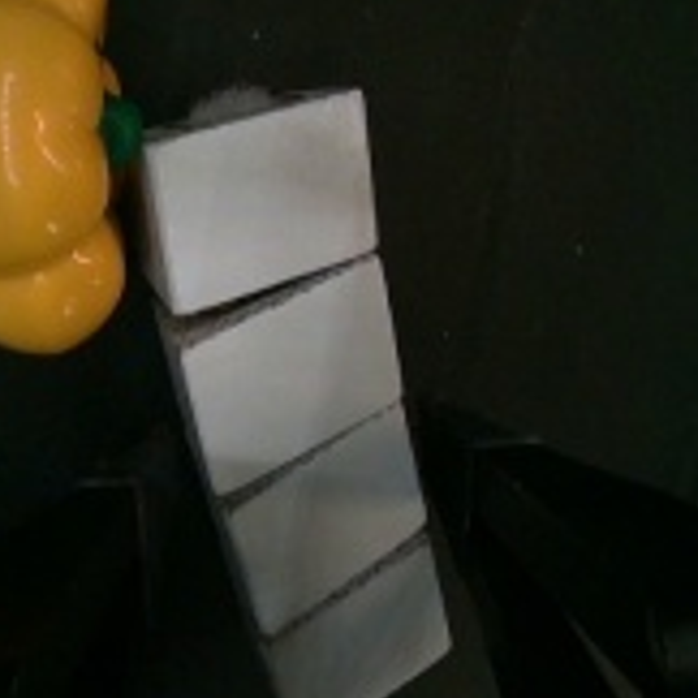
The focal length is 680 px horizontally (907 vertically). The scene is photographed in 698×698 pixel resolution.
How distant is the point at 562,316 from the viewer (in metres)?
0.196

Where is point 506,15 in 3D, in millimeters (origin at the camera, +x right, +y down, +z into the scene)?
(38, -62, 169)

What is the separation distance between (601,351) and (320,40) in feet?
0.360

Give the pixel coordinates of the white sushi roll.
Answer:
(286, 385)

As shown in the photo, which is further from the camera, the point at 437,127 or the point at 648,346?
the point at 648,346

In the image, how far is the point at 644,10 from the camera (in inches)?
7.28

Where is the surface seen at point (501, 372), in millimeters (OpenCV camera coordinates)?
(42, 5, 192)

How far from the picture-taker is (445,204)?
0.569 ft

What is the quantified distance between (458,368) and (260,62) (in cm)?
8.1

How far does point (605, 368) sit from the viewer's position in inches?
8.16

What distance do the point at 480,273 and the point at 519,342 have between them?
0.069 ft

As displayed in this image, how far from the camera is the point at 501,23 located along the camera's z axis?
0.169 metres

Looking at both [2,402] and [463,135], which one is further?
[463,135]

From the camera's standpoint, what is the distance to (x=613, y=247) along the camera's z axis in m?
0.199

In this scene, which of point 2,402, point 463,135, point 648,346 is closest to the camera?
point 2,402

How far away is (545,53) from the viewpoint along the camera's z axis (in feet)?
0.576

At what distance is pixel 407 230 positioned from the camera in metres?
0.170

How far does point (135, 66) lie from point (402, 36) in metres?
0.062
